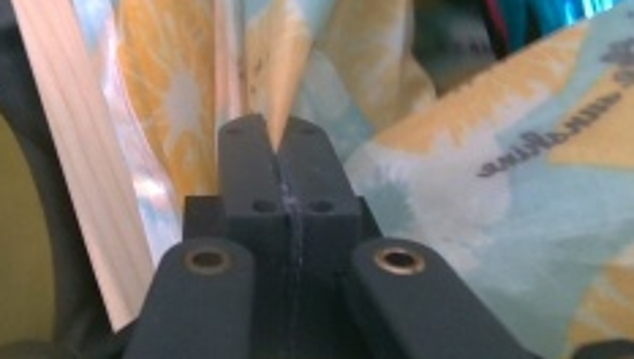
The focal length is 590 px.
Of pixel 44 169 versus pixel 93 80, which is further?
pixel 44 169

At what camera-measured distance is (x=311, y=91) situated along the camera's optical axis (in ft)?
0.50

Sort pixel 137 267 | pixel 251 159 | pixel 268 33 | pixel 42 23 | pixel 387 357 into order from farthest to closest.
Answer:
pixel 42 23 > pixel 137 267 > pixel 268 33 > pixel 251 159 > pixel 387 357

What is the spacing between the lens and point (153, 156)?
0.14 metres

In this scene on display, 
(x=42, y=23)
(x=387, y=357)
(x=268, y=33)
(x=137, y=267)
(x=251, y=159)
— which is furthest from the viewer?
(x=42, y=23)

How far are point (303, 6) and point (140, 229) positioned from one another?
90mm

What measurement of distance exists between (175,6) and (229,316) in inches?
4.41

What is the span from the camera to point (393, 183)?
117mm

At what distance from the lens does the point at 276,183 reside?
89 millimetres

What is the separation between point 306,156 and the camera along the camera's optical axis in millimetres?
97

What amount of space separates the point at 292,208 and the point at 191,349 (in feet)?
0.10

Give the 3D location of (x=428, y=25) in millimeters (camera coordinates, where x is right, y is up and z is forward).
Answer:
(31, 44, 174)

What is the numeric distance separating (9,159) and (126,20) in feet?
0.54

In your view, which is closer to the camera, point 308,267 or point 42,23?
point 308,267

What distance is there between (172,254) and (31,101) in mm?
278

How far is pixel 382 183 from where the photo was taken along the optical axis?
4.69 inches

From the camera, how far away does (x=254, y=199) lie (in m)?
0.08

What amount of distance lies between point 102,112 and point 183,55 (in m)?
0.06

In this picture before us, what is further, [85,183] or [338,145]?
[85,183]

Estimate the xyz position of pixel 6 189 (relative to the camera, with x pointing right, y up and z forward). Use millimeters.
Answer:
(-149, -5, 266)

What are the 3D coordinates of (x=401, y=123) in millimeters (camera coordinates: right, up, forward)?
(18, 12, 133)

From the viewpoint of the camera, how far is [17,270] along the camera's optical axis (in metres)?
0.25

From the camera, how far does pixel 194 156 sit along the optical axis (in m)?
0.14
